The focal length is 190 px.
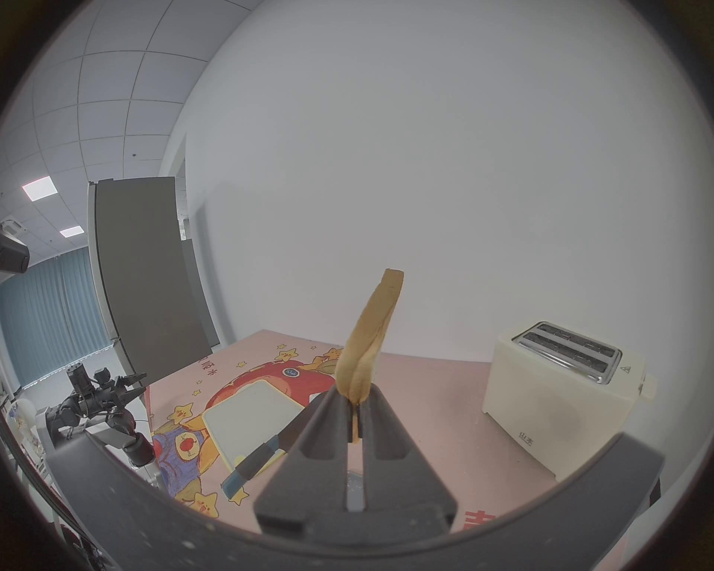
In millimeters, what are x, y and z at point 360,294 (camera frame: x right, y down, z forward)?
(10, 30, 547)

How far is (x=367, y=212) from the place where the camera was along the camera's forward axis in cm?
47.5

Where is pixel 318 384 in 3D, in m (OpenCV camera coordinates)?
(-0.099, 0.254, 0.454)

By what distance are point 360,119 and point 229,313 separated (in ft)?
4.062

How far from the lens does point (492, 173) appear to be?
12.27 inches

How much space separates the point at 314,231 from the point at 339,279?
0.169 metres

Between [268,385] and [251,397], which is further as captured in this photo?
[268,385]

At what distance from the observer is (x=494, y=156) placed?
298 millimetres

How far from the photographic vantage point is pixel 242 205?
0.752 meters

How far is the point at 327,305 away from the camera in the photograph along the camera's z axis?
0.625m

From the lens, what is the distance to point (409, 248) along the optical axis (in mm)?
445

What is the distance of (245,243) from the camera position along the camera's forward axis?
0.796 meters

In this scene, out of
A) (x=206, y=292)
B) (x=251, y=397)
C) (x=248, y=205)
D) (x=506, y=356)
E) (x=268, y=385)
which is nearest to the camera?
(x=506, y=356)

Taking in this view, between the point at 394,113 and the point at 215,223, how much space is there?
1.070 meters

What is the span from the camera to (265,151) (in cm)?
60.4

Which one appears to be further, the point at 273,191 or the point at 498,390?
the point at 273,191

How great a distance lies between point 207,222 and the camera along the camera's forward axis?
100.2cm

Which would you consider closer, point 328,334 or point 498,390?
point 498,390

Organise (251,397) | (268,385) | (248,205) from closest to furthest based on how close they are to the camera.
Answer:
(251,397)
(268,385)
(248,205)

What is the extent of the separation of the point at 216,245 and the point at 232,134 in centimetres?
62.7

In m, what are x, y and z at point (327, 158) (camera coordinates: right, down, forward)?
(-0.084, -0.358, 0.487)

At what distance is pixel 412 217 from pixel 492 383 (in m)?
0.370

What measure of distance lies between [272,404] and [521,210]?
2.261 ft
